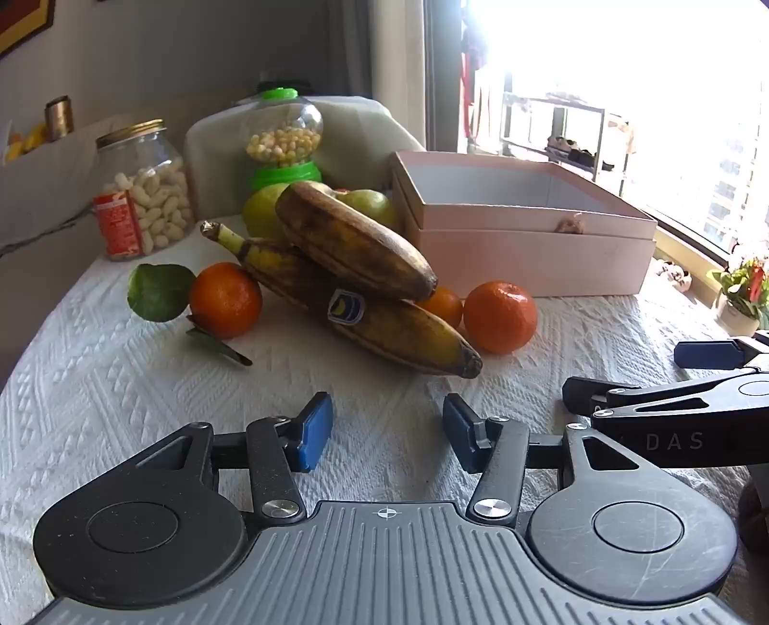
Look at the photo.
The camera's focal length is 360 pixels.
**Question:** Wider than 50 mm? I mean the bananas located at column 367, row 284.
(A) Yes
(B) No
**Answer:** B

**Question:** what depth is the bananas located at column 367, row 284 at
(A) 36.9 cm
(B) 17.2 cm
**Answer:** B

